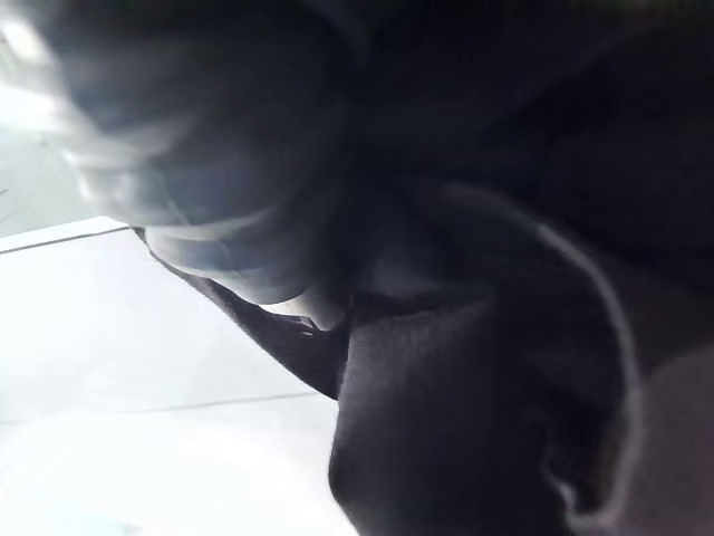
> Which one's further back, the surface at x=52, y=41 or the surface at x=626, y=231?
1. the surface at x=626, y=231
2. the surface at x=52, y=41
1
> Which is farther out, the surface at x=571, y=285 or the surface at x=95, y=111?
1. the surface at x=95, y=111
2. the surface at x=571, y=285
2
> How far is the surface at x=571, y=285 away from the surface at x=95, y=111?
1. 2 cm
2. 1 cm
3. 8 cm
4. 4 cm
3
